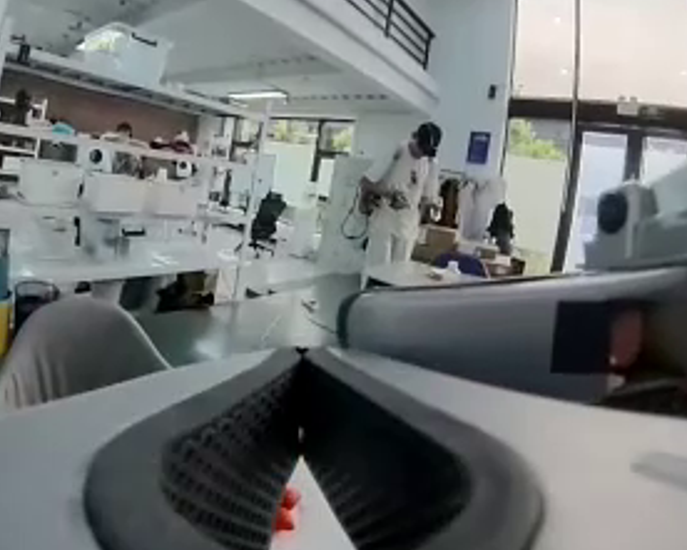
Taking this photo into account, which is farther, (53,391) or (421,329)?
(53,391)

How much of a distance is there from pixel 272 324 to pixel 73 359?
7.549 feet

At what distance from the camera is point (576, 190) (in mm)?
4608

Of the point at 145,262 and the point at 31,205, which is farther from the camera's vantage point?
the point at 145,262

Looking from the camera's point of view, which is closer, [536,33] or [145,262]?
[145,262]

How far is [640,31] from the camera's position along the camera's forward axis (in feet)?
12.40

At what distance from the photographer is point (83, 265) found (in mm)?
2132

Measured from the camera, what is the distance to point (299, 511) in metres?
0.48

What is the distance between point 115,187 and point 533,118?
5.20 meters

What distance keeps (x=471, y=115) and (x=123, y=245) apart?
15.536 feet

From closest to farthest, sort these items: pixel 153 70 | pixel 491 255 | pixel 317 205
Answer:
1. pixel 153 70
2. pixel 491 255
3. pixel 317 205

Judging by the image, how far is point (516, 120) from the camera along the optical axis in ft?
15.89

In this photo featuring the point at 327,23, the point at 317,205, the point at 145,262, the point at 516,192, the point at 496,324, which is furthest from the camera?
the point at 317,205

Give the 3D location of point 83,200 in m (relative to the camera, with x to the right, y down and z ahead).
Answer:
(-1.564, -0.378, 1.933)

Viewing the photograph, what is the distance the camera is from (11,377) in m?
0.63

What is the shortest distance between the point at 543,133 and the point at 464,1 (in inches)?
95.62

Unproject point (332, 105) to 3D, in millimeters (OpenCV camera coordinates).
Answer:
(-159, -2840, 5897)

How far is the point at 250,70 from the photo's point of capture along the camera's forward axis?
449.9 cm

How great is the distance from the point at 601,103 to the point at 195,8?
5.12 m

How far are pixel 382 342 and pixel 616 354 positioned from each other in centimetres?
6.5

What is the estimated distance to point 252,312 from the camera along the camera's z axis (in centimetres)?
317.7

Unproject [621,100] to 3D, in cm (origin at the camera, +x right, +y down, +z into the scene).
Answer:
(379.9, -207.6, 410.9)

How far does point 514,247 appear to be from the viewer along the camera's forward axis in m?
5.10
